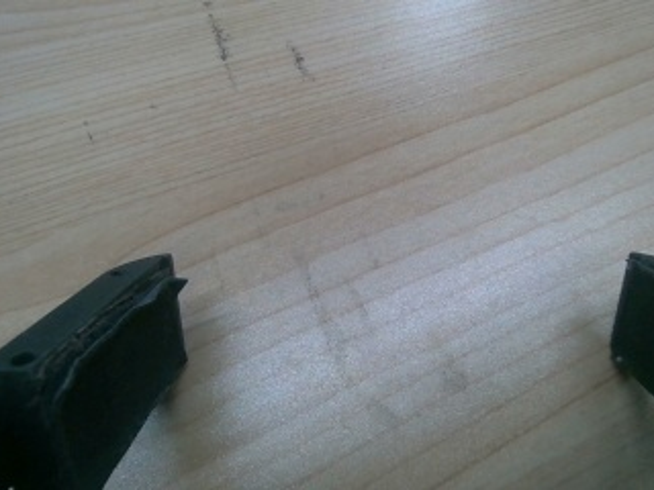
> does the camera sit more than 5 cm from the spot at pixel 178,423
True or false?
true
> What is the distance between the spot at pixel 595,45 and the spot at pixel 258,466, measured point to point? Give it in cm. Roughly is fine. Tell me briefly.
About 15 cm.
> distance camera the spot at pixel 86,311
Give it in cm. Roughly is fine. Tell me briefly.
Estimated at 7 cm.
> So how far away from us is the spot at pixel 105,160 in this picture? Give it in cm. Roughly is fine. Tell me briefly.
12 cm, roughly.
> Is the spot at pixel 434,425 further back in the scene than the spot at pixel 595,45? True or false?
false
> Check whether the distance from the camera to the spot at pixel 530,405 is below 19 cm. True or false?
true
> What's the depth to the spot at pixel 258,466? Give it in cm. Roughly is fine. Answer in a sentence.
I'd say 9 cm.
